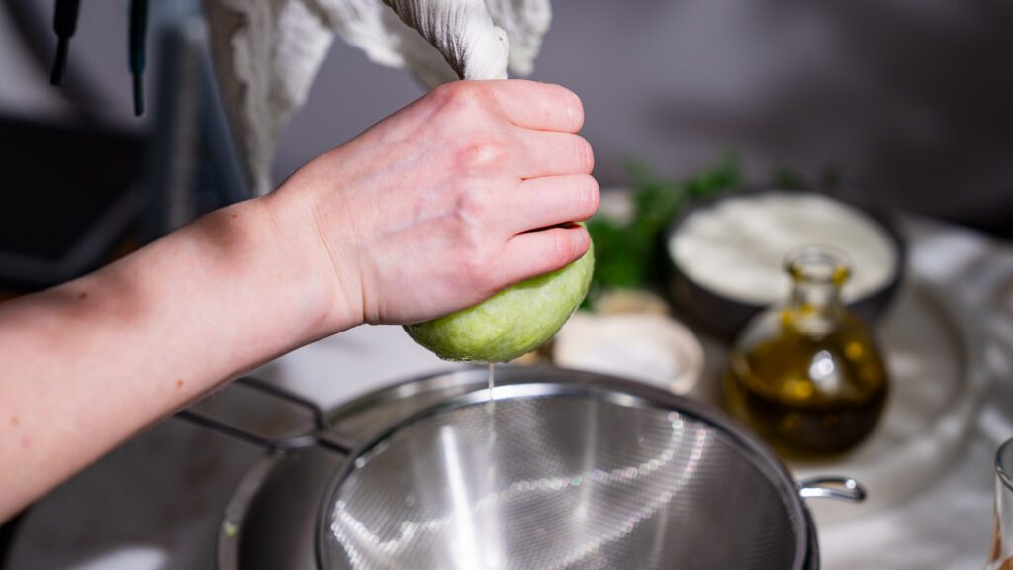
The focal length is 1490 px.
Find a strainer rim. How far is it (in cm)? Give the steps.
Location: (583, 387)
Endpoints: (355, 447), (789, 472)
Apparent size = √((789 − 355)² + (472 − 447)²) = 435 px
Physical size ≈ 19.9 cm
Depth = focal length × physical size / apparent size = 1490 × 19.9 / 435 = 68.2 cm
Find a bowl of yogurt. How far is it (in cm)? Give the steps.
Location: (759, 247)
Endpoints: (670, 263), (902, 241)
Apparent size = √((902 − 670)² + (263 − 241)²) = 233 px
Physical size ≈ 13.6 cm
Depth = focal length × physical size / apparent size = 1490 × 13.6 / 233 = 87.0 cm
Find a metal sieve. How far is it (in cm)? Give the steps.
Location: (564, 486)
Endpoints: (329, 486), (856, 494)
Apparent size = √((856 − 329)² + (494 − 486)²) = 527 px
Physical size ≈ 24.3 cm
Depth = focal length × physical size / apparent size = 1490 × 24.3 / 527 = 68.7 cm
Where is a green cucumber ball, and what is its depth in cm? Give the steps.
Location: (509, 319)
Endpoints: (430, 349), (589, 284)
Apparent size = √((589 − 430)² + (349 − 284)²) = 172 px
Physical size ≈ 6.4 cm
Depth = focal length × physical size / apparent size = 1490 × 6.4 / 172 = 55.4 cm
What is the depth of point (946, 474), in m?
0.746
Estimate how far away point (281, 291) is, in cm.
52.9
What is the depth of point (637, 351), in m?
0.810
